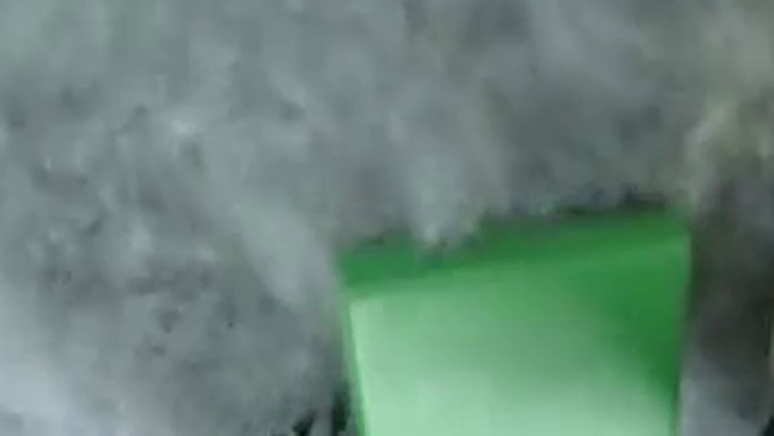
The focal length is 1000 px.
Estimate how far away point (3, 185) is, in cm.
9.7
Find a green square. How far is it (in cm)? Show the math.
Pixel: (514, 359)
Opposite edges: (355, 397), (680, 358)
Apparent size = √((680 - 355)² + (397 - 358)²) = 327 px
Physical size ≈ 3.5 cm
Depth = focal length × physical size / apparent size = 1000 × 3.5 / 327 = 10.7 cm
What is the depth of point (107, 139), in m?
0.096
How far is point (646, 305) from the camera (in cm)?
10.3
